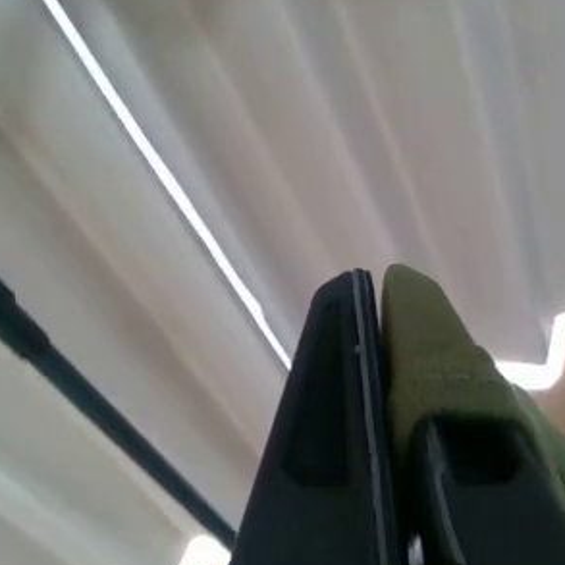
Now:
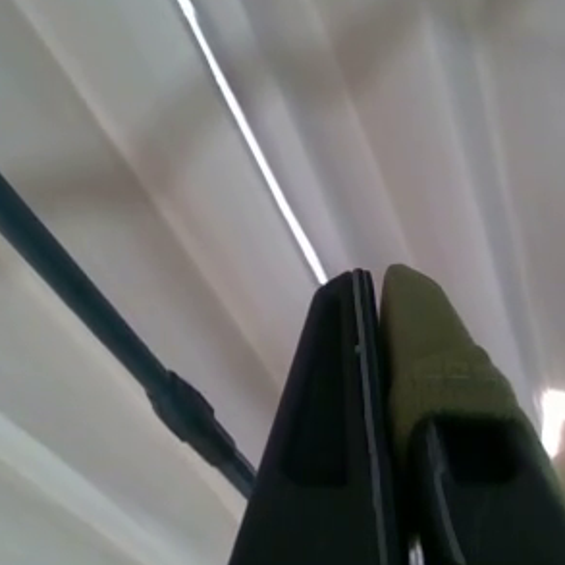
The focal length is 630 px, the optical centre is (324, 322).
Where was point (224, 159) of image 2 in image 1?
[79, 97]
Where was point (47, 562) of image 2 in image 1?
out of view
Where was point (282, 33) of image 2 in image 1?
out of view
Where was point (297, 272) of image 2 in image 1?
[178, 223]
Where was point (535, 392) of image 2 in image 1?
hidden
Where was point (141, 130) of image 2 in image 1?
out of view
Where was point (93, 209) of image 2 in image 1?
out of view
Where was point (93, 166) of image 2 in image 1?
out of view
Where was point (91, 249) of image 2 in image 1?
out of view
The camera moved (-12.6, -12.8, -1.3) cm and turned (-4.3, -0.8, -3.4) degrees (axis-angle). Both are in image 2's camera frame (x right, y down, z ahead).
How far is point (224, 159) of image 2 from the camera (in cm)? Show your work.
In image 1: (79, 97)
Lens distortion: small
Corrected for the turn = (79, 97) rotated by (4.3, 0.8, 3.4) degrees = (97, 29)
Shift in y = 29 - 159 = -130 px
Pixels from centre = 29 - 322 = -293 px
Depth = (focal length · move down - pixels from centre · move ahead) / shift = (630 · (-12.8) - (-293) · (-1.3)) / (-130) = (-8064 - 380.9) / (-130) = -8444.9 / (-130) = 65.0 cm
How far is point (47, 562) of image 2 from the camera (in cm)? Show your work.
In image 1: out of view, so can't triangulate
Estimated depth ≈ 99.0 cm
